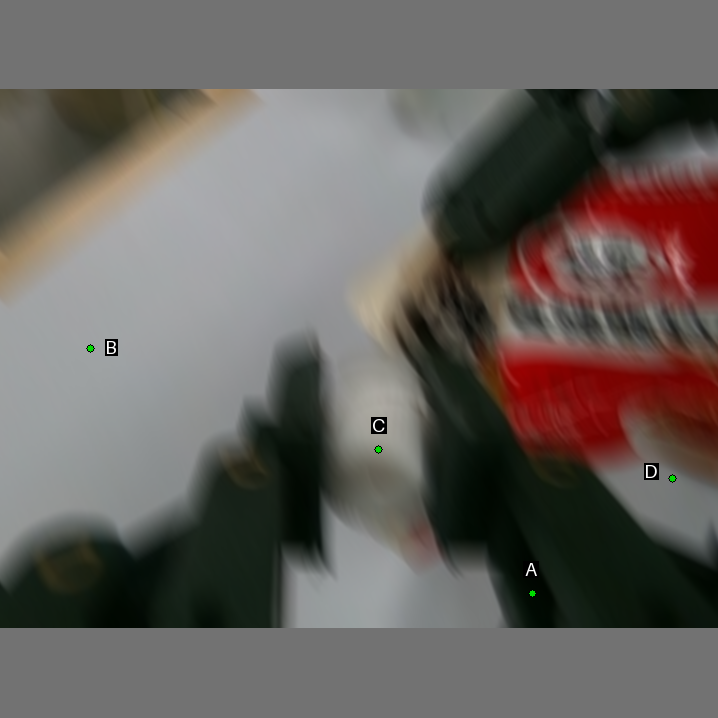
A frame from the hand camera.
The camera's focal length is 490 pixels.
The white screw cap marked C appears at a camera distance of 8.3 cm.
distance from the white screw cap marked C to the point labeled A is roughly 3.0 cm
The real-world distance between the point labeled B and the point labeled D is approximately 34.7 cm.
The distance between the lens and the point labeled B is 31.7 cm.
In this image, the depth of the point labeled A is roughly 6.7 cm.
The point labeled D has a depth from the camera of 25.0 cm.
